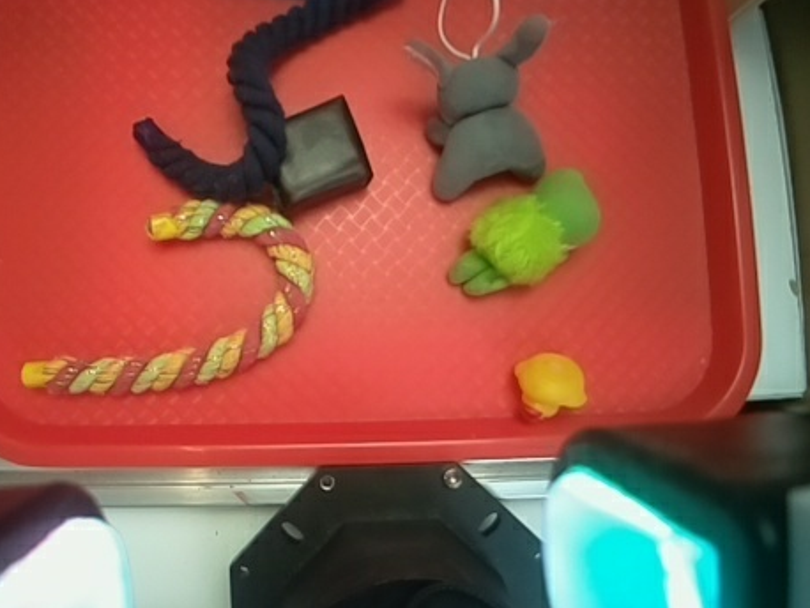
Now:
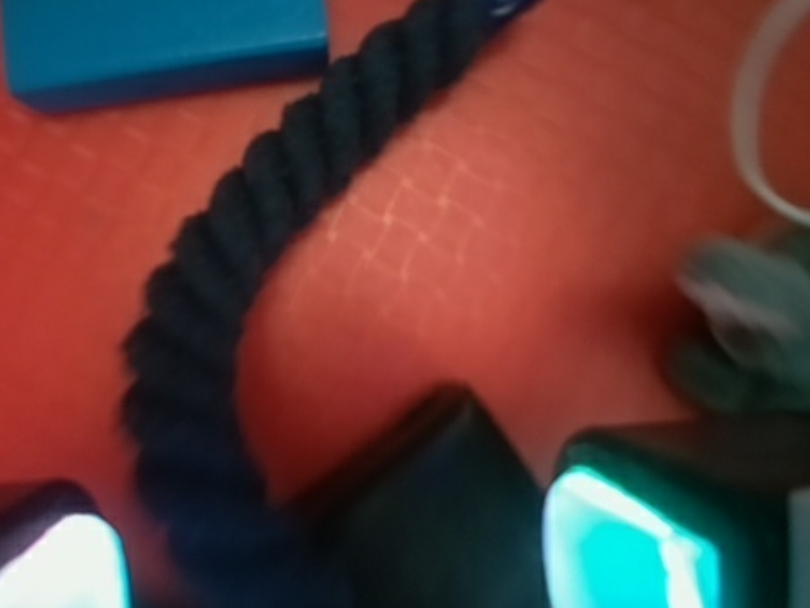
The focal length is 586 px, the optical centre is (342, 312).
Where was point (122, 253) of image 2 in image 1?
[231, 40]
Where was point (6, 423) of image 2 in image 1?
[164, 90]
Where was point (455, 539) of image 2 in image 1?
[323, 138]
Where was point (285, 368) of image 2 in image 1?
[280, 95]
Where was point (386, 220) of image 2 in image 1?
[333, 53]
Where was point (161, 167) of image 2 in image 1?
[255, 14]
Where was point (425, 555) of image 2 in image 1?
[311, 140]
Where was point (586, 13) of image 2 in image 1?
[428, 1]
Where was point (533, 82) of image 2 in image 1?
[401, 20]
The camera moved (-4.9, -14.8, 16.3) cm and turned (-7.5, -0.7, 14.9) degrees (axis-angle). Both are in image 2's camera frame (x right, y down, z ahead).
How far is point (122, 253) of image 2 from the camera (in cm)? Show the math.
Same point in image 1: (231, 40)
Lens distortion: small
With the camera's turn undone = (231, 40) rotated by (7.5, 0.7, -14.9) degrees = (150, -17)
Parallax in y = -17 − 253 = -270 px
Pixels from centre = -17 − 312 = -329 px
Depth = (focal length × move down − pixels from centre × move ahead) ÷ parallax = (586 × (-14.8) − (-329) × 16.3) ÷ (-270) = (-8672.8 − (-5362.7)) ÷ (-270) = -3310.1 ÷ (-270) = 12.3 cm
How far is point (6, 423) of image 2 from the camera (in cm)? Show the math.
Same point in image 1: (164, 90)
Lens distortion: too large to triangulate
Estimated depth ≈ 11.9 cm
